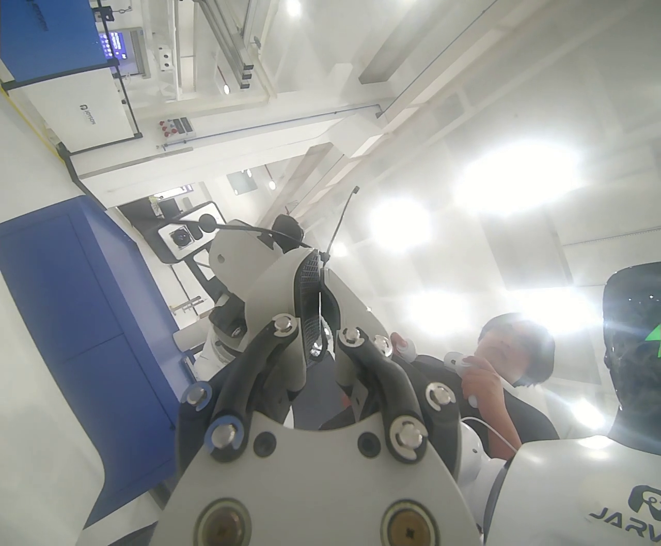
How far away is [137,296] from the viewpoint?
0.621 m

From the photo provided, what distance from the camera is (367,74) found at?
454.7 centimetres

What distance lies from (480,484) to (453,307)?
245.01 inches

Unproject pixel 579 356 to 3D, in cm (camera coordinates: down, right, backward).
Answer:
(152.1, 467.8, -413.6)

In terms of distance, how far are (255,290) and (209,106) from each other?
15.964ft

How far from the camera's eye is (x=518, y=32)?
318.3cm

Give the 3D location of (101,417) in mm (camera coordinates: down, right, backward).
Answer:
(282, -428, -449)

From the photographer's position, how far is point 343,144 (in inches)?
202.83

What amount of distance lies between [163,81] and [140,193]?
251.5 cm

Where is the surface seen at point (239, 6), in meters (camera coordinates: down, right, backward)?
(-4.272, -1.319, -3.644)

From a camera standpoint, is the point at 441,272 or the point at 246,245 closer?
the point at 246,245

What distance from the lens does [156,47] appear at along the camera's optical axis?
4091mm

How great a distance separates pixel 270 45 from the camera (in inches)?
168.20

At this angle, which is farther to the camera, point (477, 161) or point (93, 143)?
point (477, 161)

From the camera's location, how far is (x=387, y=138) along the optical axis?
561.4cm

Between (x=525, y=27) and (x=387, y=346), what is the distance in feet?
18.051

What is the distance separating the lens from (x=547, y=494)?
207 mm

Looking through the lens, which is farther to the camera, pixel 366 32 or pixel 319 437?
pixel 366 32

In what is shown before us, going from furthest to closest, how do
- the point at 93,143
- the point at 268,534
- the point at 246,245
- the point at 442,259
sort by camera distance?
the point at 442,259 → the point at 93,143 → the point at 246,245 → the point at 268,534

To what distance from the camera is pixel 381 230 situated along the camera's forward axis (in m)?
6.634

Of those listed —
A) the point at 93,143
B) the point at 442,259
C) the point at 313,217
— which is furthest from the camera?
the point at 313,217

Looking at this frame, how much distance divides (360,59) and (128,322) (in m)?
5.413

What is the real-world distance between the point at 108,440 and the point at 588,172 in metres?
5.472
